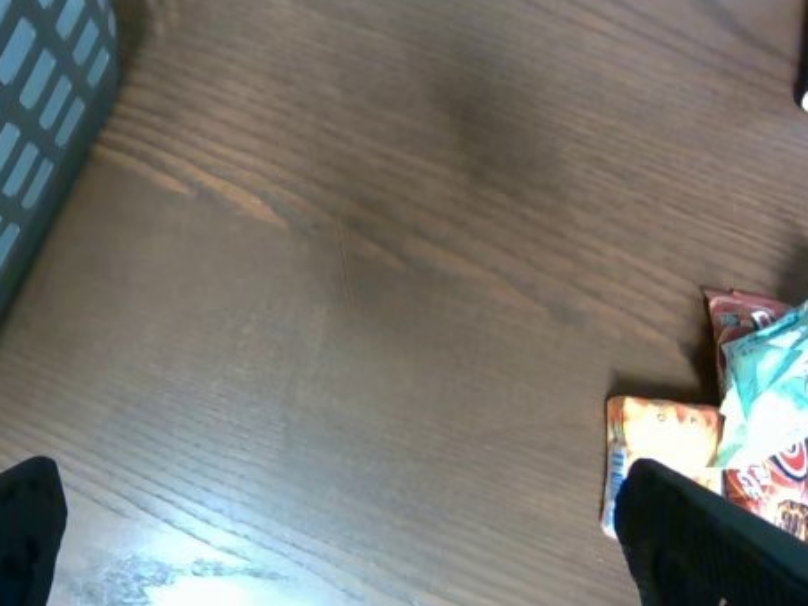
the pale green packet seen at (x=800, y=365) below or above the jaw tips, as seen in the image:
above
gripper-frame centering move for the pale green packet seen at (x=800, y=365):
right 9.2 inches / down 3.6 inches
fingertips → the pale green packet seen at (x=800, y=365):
12.0 inches
